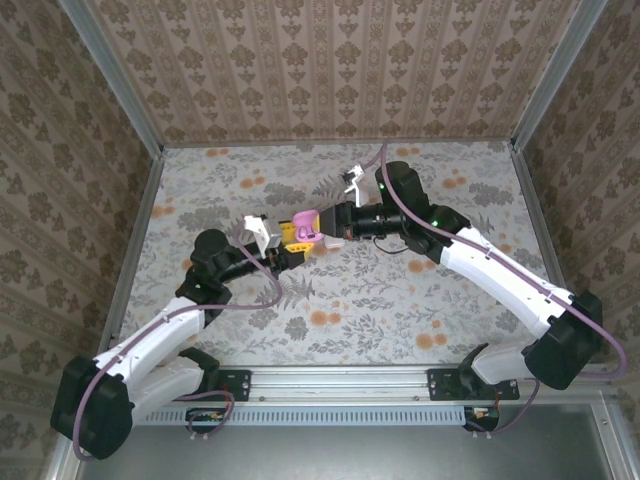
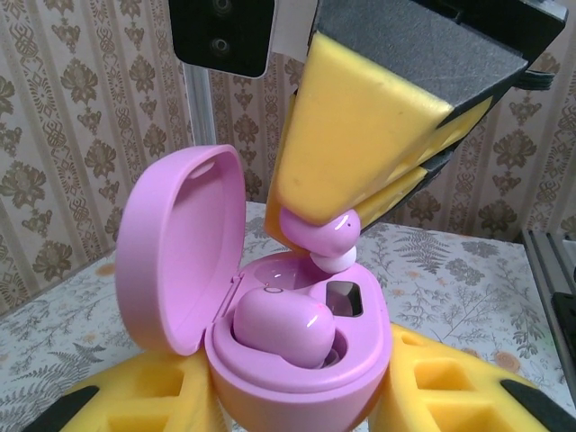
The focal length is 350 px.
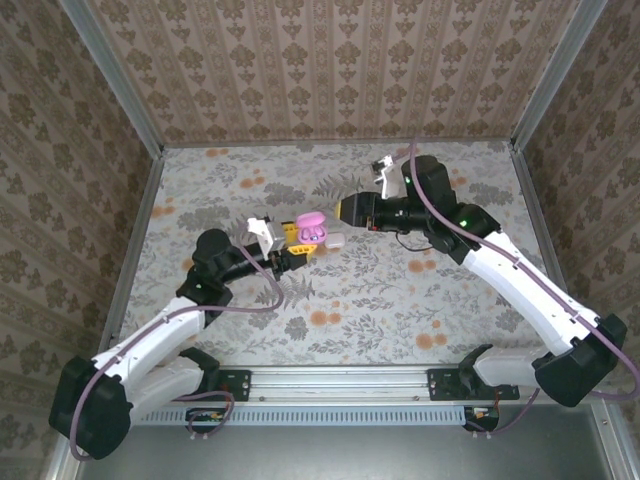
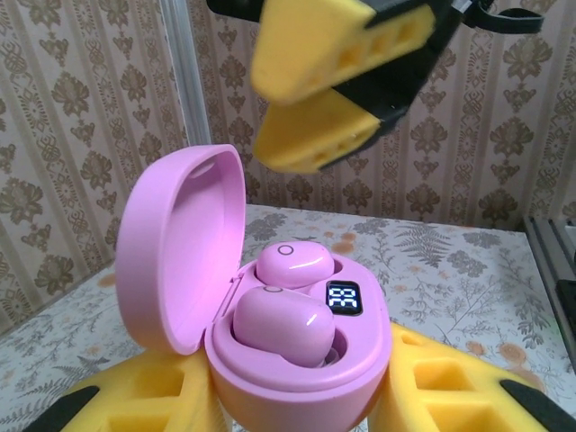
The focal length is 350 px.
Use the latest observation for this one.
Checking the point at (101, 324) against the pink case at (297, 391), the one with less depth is the pink case at (297, 391).
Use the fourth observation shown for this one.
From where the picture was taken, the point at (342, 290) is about 8.6 centimeters away.
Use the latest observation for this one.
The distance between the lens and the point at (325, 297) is 8.3 centimeters.
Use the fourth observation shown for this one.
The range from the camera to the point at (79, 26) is 58.8 centimeters.
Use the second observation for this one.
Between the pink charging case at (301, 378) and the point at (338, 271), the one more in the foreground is the pink charging case at (301, 378).
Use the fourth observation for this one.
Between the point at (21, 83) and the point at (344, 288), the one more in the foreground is the point at (344, 288).
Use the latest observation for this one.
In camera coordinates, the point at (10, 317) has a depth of 53.4 centimeters.
